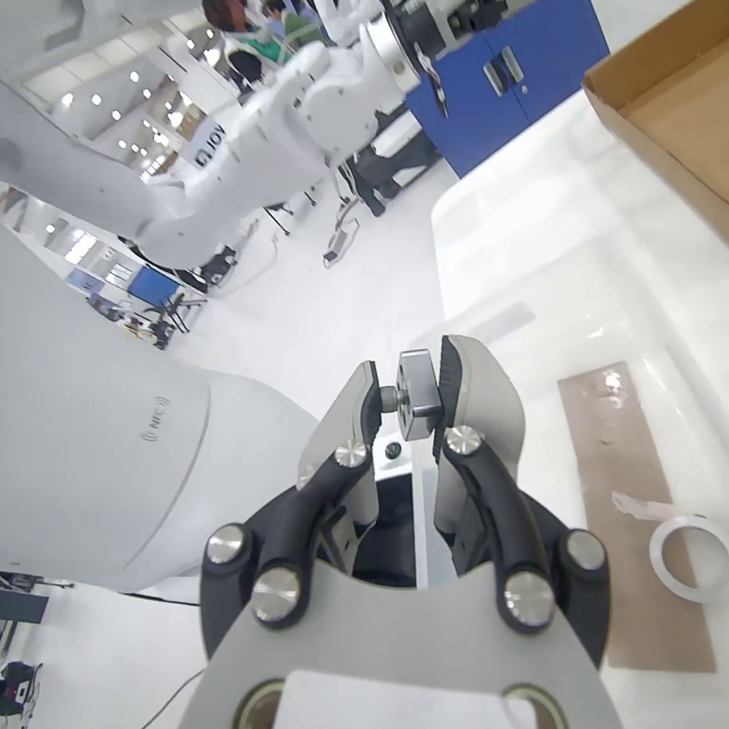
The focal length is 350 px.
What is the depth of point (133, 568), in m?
0.265
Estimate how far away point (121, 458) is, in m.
0.239
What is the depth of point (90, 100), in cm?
356.9
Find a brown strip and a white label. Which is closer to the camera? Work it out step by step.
Brown strip: at (656, 630), depth ≈ 20.6 cm
White label: at (328, 717), depth ≈ 4.3 cm
Depths: 4.3 < 20.6
Closer to the camera: white label
